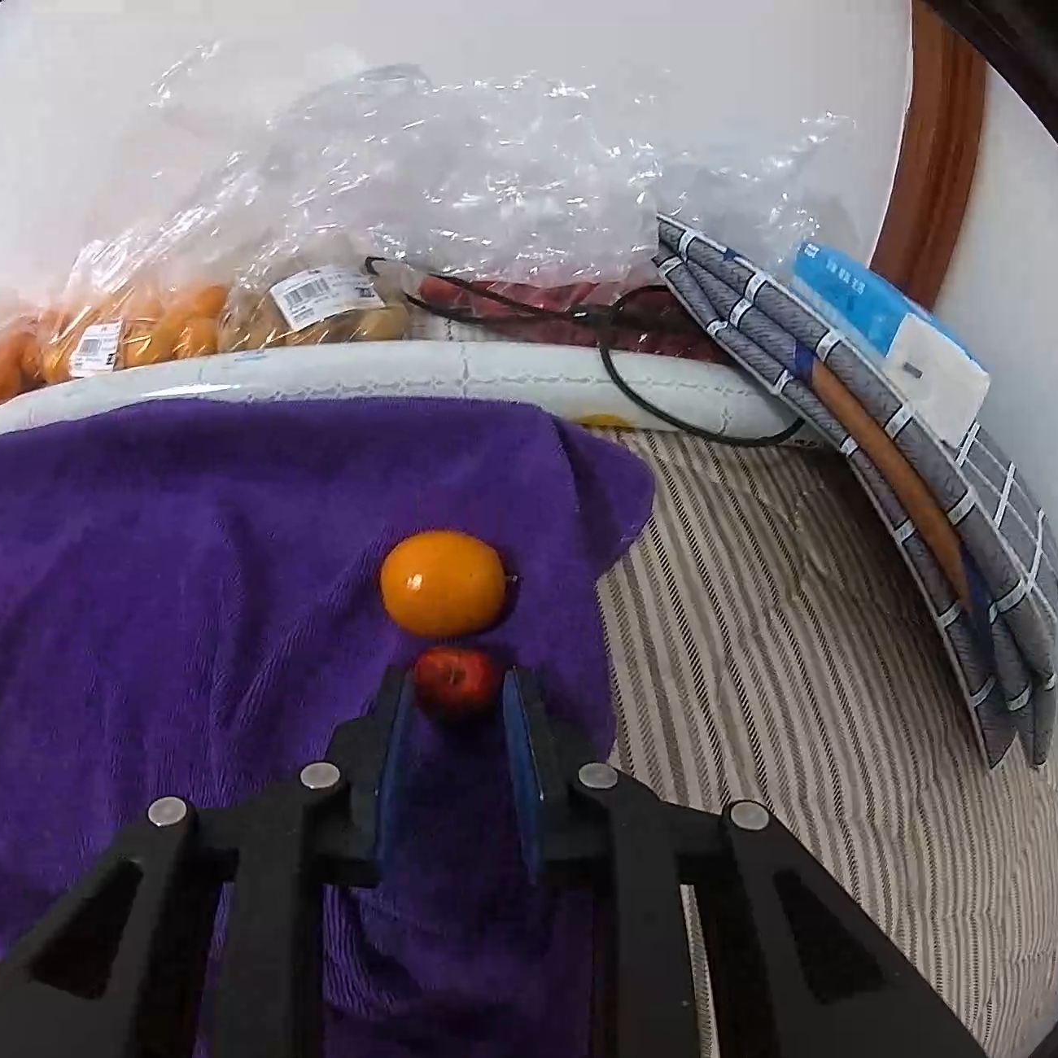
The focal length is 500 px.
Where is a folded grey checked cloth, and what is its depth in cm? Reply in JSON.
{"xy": [880, 455], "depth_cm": 14.4}
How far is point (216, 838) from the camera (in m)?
0.063
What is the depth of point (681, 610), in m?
0.168
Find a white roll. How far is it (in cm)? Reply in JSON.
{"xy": [366, 375], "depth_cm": 19.9}
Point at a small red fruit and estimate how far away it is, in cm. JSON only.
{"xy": [455, 681], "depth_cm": 12.7}
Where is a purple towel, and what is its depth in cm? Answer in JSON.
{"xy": [164, 586], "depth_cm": 16.2}
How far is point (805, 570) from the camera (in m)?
0.180
